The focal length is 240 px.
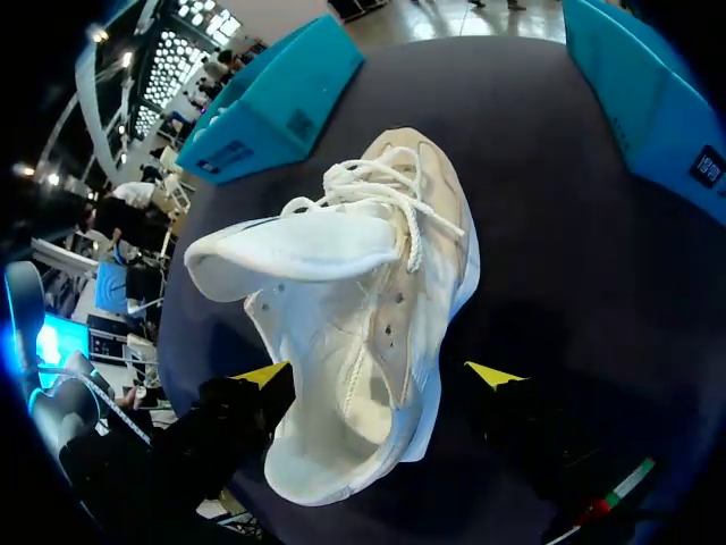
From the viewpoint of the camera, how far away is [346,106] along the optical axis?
306 millimetres

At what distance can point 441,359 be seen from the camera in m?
0.178

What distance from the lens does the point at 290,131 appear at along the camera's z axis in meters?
0.266

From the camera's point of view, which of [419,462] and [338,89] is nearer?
[419,462]

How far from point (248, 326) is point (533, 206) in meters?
0.359

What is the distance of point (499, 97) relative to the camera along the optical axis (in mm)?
198

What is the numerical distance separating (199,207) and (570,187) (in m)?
0.777

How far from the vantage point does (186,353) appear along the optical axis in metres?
0.389

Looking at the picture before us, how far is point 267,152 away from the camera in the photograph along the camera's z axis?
11.88 inches

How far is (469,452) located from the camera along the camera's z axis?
149 millimetres

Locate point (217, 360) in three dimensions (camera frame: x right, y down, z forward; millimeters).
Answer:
(-272, 137, 318)

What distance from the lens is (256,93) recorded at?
0.652 feet

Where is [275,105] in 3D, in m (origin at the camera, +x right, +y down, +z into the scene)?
(-0.135, -0.226, 0.228)

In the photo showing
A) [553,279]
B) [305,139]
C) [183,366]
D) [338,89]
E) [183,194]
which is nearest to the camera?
[553,279]

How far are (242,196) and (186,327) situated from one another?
321mm

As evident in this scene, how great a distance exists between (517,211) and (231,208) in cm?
46.8

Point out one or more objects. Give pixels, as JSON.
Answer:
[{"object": "shoe", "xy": [363, 342]}]

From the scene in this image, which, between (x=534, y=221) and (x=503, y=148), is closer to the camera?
(x=534, y=221)
